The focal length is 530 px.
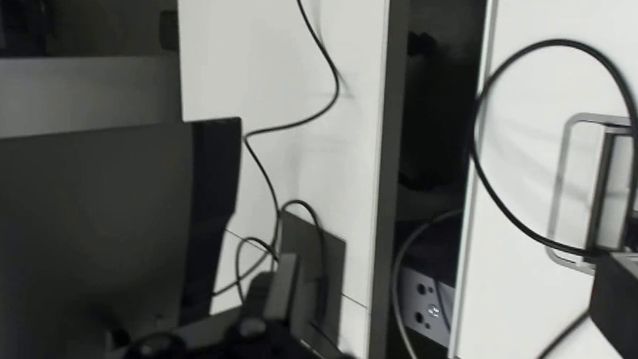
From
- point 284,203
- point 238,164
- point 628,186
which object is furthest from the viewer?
point 284,203

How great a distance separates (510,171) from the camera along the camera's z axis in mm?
611

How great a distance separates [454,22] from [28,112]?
3.827 ft

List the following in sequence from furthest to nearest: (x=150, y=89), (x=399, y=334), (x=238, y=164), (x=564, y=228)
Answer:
(x=150, y=89) > (x=399, y=334) > (x=238, y=164) > (x=564, y=228)

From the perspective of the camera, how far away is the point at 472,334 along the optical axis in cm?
69.4

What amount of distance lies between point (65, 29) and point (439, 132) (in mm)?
4434

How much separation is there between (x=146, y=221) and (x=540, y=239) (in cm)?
49.4

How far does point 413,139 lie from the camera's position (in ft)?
5.372

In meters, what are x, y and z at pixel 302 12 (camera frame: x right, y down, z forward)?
(-0.025, -0.268, 0.881)

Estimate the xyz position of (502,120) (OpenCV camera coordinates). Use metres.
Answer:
(0.212, -0.068, 0.611)

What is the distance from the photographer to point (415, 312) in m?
0.868

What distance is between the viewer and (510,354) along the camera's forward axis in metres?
0.647

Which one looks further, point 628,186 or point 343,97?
point 343,97

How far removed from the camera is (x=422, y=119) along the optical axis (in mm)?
1610

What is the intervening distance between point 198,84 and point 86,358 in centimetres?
67.8

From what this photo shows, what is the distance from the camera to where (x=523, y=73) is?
1.912 feet

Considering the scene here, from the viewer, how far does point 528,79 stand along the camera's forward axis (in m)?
0.579

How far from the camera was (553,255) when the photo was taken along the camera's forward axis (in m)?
0.576

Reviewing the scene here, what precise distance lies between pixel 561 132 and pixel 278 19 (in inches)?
21.98

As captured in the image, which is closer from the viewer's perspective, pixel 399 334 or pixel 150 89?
pixel 399 334

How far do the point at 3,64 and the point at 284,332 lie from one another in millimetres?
1589

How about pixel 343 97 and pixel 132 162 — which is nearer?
pixel 132 162

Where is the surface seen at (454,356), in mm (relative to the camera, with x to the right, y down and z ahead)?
(189, 248, 726)
